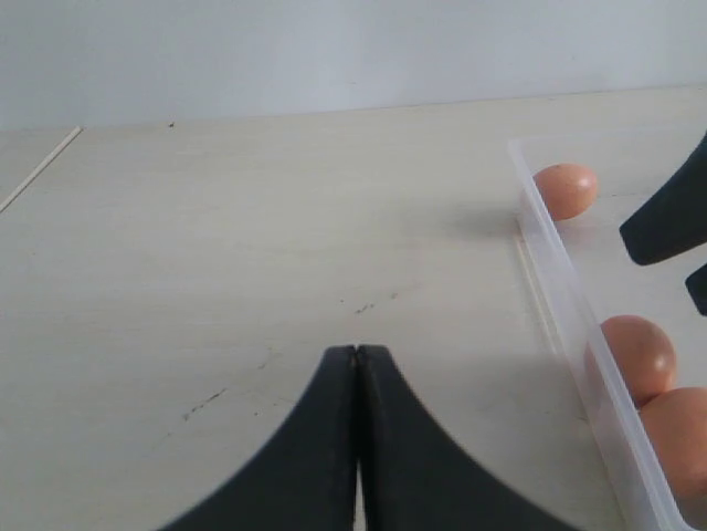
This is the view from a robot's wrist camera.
Question: Between the spot at pixel <450, 351> and the spot at pixel <496, 73>, how much farther out is the latter? Give it in inches.
Answer: 12.0

Question: Where along the depth axis is the spot at pixel <556, 25>, counting from the camera? Give it in inches.
Answer: 24.0

Question: Quick one: the spot at pixel <303, 314> or the spot at pixel <687, 368>, which is farther out from the camera?
Answer: spot at pixel <303, 314>

Question: Please tell me the depth of the spot at pixel <98, 23> as seen from the camera. Give it in inches.
Answer: 24.1

Question: What's the camera depth reading for the spot at pixel <592, 320>? Give it in inches.
Answer: 10.6

